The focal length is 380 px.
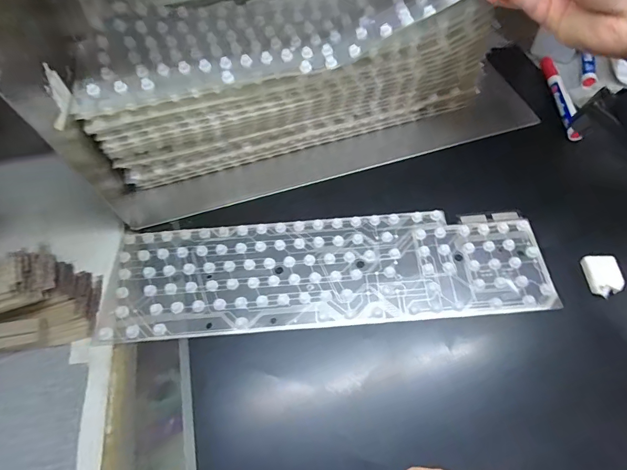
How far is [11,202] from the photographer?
18.28 inches

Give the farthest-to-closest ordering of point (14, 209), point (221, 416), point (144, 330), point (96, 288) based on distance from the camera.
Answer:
1. point (14, 209)
2. point (96, 288)
3. point (144, 330)
4. point (221, 416)

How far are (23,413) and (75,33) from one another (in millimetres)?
340

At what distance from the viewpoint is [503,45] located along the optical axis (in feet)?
1.732

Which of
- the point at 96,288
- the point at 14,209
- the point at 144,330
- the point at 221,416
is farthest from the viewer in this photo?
the point at 14,209

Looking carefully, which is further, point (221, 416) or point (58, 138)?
point (58, 138)

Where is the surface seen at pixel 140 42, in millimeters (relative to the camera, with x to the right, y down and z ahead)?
(-167, -187, 385)

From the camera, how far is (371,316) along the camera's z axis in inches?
12.88

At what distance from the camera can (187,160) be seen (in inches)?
16.66

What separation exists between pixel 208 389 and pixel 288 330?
3.01 inches

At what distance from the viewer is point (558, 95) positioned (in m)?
0.440

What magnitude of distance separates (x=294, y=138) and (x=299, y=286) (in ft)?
0.569

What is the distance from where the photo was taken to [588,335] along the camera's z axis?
30.1cm

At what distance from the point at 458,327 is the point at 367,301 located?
80 millimetres

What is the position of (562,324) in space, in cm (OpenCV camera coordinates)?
(21.0, 7.6, 30.7)

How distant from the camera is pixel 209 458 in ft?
0.948

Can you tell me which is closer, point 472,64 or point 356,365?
point 356,365

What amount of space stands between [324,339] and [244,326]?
0.071 metres

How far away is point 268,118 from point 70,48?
0.638ft

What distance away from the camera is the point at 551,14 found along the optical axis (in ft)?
0.932

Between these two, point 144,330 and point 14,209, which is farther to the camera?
point 14,209

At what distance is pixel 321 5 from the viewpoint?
1.291 feet

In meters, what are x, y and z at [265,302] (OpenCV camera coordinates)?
(-0.042, 0.060, 0.348)
